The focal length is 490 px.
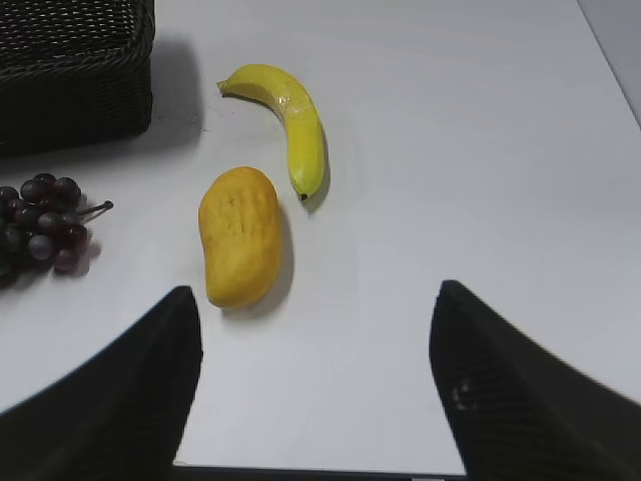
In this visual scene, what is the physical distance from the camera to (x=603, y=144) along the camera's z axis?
1.454 ft

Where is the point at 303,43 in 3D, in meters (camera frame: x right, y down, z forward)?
(-0.020, -0.195, 0.537)

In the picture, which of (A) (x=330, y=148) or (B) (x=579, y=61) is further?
(B) (x=579, y=61)

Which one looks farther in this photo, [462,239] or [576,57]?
[576,57]

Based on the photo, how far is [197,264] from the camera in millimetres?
383

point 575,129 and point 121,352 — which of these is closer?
point 121,352

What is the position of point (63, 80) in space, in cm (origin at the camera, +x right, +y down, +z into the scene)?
(-19.4, -10.6, 37.2)

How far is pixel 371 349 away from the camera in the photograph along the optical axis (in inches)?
13.44

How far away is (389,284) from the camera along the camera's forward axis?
36.9 cm

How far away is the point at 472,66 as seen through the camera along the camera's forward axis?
0.508 metres

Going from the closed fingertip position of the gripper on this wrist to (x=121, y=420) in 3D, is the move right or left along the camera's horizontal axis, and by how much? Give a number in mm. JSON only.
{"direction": "left", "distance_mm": 30}

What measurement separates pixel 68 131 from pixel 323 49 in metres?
0.265

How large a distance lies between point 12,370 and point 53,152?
0.202 m

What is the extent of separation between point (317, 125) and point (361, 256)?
0.123 meters

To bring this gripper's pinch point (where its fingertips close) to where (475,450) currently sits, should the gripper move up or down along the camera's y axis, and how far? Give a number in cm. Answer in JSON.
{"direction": "down", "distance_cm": 1.9}

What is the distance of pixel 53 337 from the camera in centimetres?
35.3

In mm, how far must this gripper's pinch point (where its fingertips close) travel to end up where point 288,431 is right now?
221

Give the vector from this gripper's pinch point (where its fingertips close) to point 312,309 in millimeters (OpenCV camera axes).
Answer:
(-6, 38, 238)

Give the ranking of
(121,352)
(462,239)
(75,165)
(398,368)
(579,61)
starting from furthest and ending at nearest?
(579,61)
(75,165)
(462,239)
(398,368)
(121,352)

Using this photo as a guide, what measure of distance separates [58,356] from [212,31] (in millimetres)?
375

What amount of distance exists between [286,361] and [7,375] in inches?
7.50

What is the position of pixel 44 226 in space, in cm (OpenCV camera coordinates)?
(-20.2, 0.3, 35.9)

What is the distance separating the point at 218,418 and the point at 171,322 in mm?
246

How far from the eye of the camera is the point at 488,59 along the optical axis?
0.513 metres

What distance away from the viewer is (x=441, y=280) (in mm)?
371

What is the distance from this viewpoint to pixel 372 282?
371 mm

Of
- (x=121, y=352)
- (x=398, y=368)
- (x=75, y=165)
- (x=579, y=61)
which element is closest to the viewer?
(x=121, y=352)
